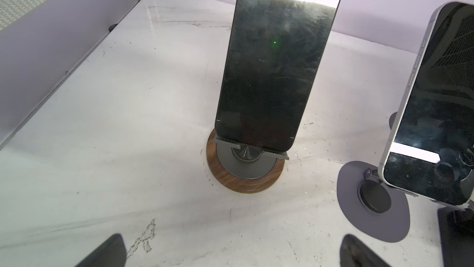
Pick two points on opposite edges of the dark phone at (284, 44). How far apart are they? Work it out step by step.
Physical size ≈ 7.1 cm
Edges: (230, 34), (323, 51)
Size in the image = √((323 - 230)² + (51 - 34)²) = 95 px
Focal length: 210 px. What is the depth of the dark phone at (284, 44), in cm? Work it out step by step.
Depth = focal length × physical size / size in the image = 210 × 7.1 / 95 = 15.7 cm
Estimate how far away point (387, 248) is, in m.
0.220
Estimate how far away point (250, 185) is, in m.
0.233
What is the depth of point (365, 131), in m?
0.298
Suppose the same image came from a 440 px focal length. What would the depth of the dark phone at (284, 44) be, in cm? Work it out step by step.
Depth = focal length × physical size / size in the image = 440 × 7.1 / 95 = 32.9 cm
